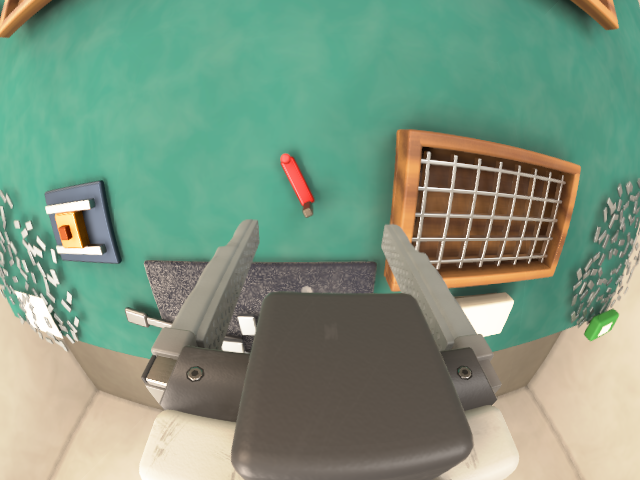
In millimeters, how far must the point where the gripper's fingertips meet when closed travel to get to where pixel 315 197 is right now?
95

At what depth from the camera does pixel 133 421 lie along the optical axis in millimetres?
1438

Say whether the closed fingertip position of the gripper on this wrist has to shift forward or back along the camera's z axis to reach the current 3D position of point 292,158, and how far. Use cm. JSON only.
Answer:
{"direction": "forward", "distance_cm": 6.4}

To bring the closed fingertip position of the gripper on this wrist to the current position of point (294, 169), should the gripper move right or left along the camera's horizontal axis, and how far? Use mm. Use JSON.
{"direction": "left", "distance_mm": 25}

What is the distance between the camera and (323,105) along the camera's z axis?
221 millimetres

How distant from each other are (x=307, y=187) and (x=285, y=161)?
1.31 inches

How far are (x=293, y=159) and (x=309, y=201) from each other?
0.042m

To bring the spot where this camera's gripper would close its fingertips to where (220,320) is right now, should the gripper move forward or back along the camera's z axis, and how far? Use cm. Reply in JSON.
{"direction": "back", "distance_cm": 7.8}

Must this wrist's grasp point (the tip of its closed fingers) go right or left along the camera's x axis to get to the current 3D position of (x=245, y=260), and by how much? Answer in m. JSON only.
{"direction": "left", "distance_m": 0.039}

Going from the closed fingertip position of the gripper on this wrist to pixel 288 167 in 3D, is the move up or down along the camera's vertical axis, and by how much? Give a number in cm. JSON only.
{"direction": "up", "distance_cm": 6.3}

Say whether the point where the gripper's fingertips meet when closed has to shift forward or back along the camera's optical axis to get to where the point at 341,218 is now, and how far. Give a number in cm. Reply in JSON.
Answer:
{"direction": "forward", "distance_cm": 9.7}

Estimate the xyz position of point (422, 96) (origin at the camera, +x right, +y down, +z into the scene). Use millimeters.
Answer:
(100, -140, 217)

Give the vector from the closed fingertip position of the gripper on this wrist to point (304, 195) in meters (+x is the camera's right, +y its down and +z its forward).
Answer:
(-0.016, -0.038, 0.078)

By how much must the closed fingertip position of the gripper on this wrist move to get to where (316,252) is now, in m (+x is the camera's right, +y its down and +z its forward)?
(-0.005, 0.018, 0.111)

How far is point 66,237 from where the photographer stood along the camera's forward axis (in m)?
0.221

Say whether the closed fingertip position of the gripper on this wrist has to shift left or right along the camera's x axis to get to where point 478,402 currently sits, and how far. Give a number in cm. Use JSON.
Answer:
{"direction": "right", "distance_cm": 3.7}

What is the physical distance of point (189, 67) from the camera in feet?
0.647

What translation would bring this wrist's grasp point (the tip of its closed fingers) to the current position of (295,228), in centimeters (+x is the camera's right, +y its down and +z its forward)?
(-2.6, -0.8, 9.9)

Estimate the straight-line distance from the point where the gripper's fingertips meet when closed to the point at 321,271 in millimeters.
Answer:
117
